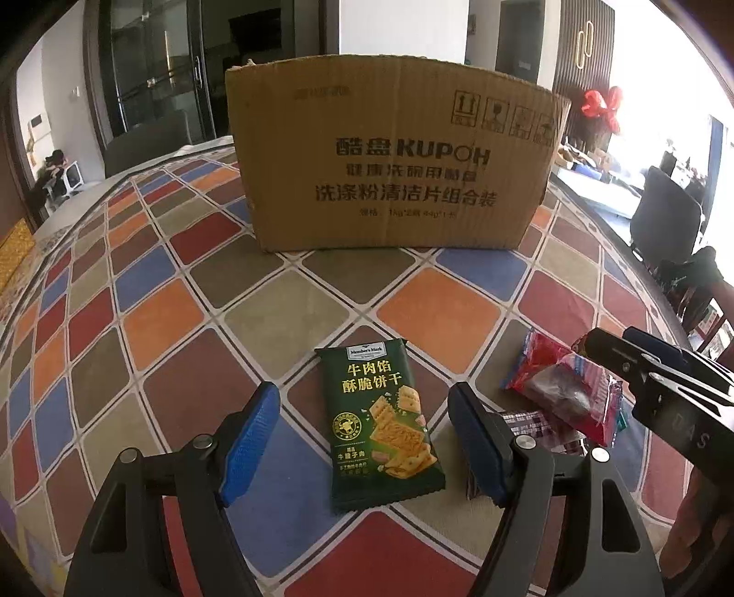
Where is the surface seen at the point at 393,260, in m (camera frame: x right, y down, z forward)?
(0.023, -0.040, 0.213)

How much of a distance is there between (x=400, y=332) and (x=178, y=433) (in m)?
0.146

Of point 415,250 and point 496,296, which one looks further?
point 415,250

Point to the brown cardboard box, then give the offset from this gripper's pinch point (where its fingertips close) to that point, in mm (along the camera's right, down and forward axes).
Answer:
[394,166], offset (20, -129, 33)

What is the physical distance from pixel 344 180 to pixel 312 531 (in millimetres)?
199

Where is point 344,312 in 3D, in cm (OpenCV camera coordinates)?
(-1.2, 0.0, 18.1)

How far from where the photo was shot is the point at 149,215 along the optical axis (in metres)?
0.289

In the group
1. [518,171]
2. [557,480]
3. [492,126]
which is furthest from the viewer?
[518,171]

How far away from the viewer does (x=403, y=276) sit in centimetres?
20.3

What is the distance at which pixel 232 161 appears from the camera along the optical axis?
39.1 cm

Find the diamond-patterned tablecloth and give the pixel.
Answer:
[440, 316]

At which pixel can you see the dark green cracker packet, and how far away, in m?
(383, 424), 0.124 m

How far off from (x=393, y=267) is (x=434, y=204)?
0.056 meters

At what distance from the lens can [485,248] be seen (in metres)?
0.224

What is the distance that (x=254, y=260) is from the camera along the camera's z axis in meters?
0.215

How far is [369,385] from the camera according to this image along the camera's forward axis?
0.447 ft

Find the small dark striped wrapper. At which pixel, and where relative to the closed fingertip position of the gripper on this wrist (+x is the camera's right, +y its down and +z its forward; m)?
[536, 424], offset (0.093, 0.025, -0.009)

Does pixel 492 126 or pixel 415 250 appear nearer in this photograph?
pixel 492 126

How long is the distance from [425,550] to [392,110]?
0.227m

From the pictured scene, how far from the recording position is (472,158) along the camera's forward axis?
0.157 m

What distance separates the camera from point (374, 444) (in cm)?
11.8
